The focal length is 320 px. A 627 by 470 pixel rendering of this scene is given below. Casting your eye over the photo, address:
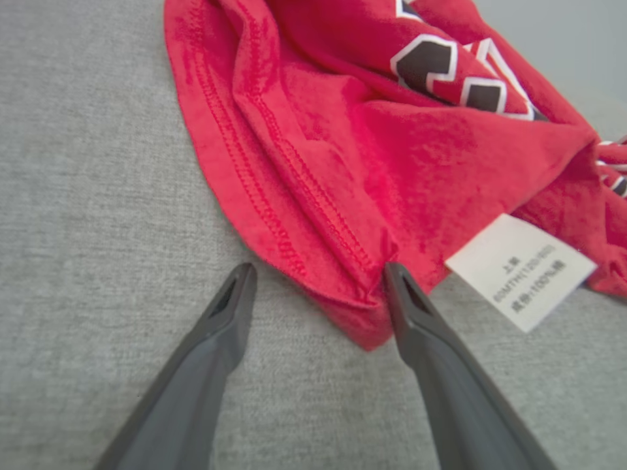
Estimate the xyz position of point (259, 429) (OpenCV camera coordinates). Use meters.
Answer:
(-0.013, 0.049, 0.078)

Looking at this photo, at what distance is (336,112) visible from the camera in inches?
5.57

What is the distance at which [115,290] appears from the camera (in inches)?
3.38

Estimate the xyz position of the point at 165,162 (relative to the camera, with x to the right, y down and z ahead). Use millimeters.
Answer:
(-51, -25, 114)

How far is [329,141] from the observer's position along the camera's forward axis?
0.432 feet

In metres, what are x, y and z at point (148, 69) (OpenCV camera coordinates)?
(-0.071, -0.071, 0.141)

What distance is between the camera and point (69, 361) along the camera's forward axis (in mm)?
74

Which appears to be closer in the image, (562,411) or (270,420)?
(270,420)

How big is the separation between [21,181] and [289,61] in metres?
0.12

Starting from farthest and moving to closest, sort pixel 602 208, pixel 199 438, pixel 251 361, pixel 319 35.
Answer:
pixel 319 35
pixel 602 208
pixel 251 361
pixel 199 438

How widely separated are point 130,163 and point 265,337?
2.91 inches

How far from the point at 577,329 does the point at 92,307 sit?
17.6 centimetres

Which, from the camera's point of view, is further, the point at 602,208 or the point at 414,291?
the point at 602,208

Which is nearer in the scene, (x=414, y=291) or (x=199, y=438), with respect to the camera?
(x=199, y=438)

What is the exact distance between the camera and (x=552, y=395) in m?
0.11

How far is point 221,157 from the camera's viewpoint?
0.12 m

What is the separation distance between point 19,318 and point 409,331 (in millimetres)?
95

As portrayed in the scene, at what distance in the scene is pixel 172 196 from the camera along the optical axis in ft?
0.35

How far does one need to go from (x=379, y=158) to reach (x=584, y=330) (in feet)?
0.38

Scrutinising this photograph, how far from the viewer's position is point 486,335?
0.11 metres

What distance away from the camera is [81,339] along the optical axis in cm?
7.8

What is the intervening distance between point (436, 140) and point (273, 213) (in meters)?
0.07

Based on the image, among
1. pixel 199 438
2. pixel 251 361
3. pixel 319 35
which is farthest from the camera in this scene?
pixel 319 35
